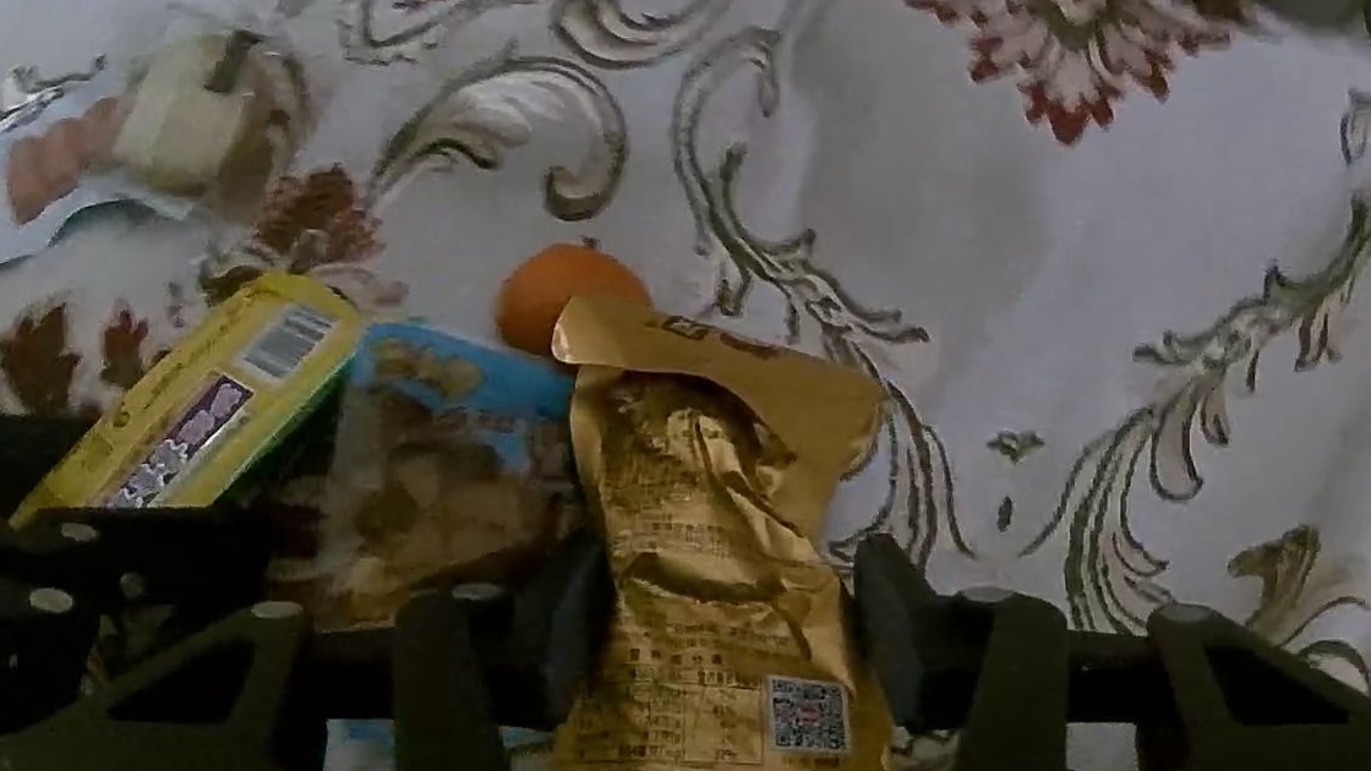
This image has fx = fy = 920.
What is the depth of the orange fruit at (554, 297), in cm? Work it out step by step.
True size ≈ 3.4 cm
Edge pixels: (497, 326), (622, 264)
Size in the image = sqrt((622 - 497)^2 + (326 - 264)^2) = 140 px
Distance = focal length * true size / size in the image = 920 * 3.4 / 140 = 22.3 cm
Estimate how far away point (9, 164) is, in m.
0.238
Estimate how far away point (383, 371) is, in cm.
19.0
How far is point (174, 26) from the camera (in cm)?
22.5
